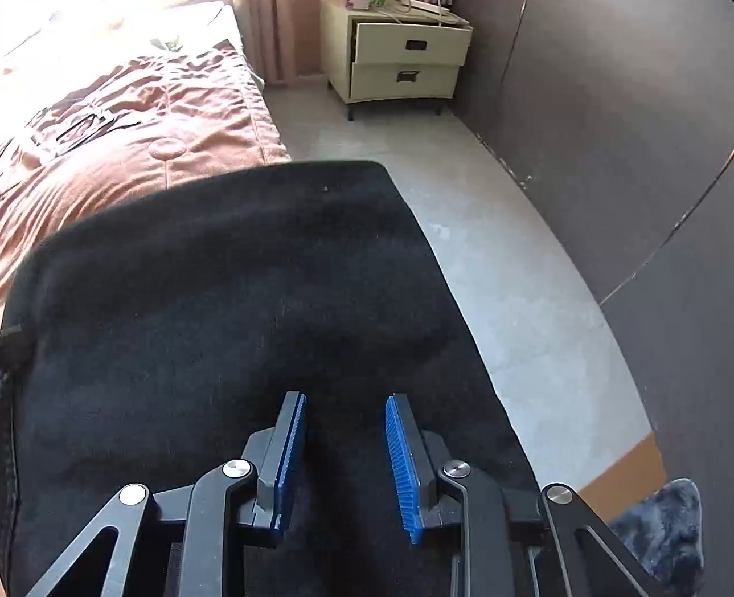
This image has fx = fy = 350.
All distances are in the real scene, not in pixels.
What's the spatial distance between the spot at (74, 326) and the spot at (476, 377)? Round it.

19cm

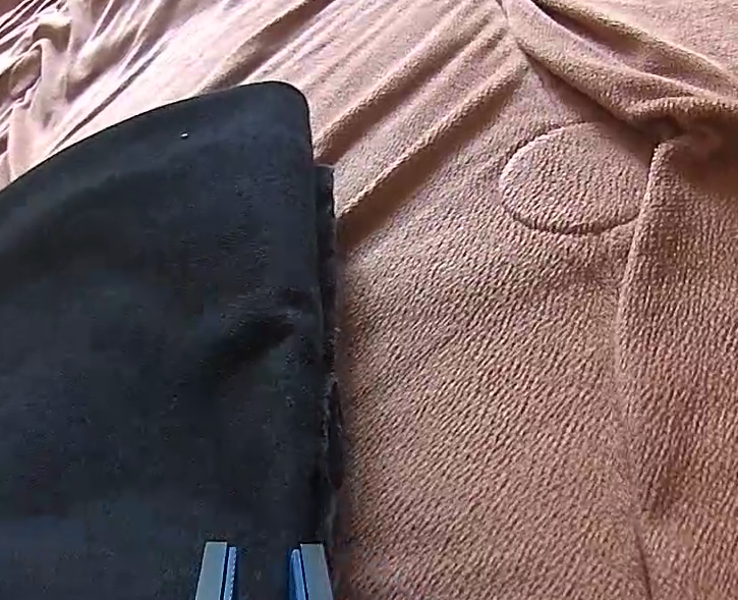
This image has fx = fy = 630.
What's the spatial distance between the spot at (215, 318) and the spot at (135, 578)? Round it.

8cm

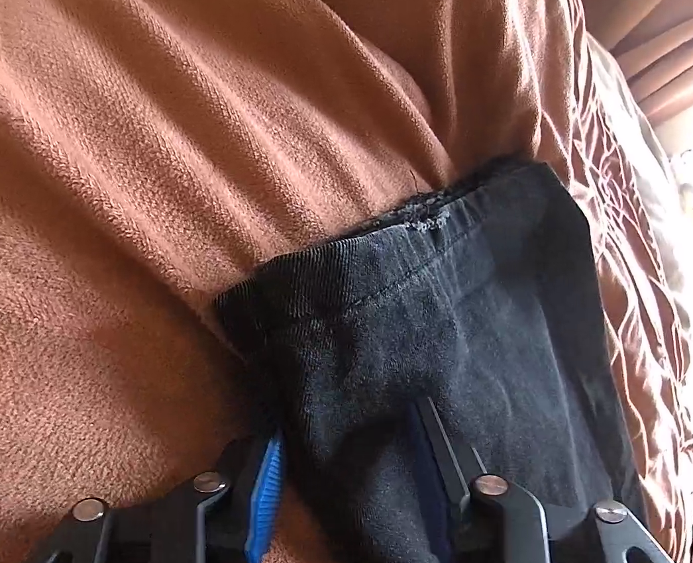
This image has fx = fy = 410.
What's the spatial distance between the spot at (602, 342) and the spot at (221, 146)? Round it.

25cm

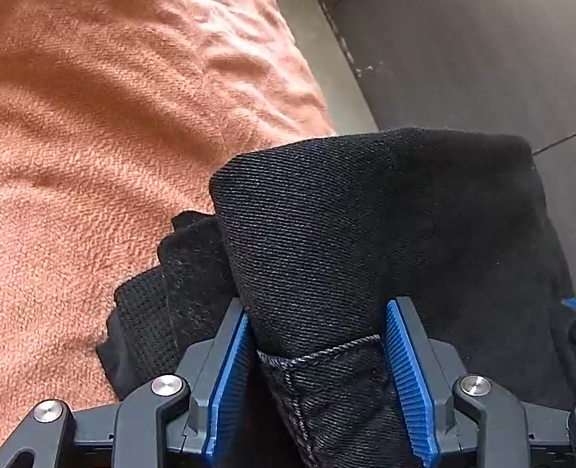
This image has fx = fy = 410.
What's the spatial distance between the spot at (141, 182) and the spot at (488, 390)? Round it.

18cm

